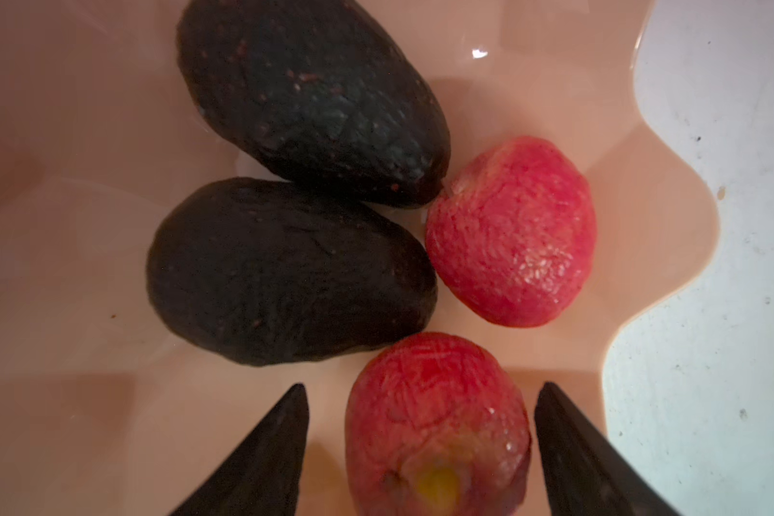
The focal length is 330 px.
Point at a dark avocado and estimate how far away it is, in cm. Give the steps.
Position in the image: (305, 85)
Edges: (266, 166), (370, 16)
Span in pixels = sqrt((370 - 266)^2 + (166 - 16)^2) = 183 px
Actual span: about 5.4 cm
Distance = focal length * actual span / span in pixels = 330 * 5.4 / 183 = 9.7 cm
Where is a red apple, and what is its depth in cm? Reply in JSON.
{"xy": [438, 426], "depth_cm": 8.1}
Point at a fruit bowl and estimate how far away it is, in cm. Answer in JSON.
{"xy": [489, 9], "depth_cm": 12.7}
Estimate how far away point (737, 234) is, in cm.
19.9
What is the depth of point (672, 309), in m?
0.193
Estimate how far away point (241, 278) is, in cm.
9.4
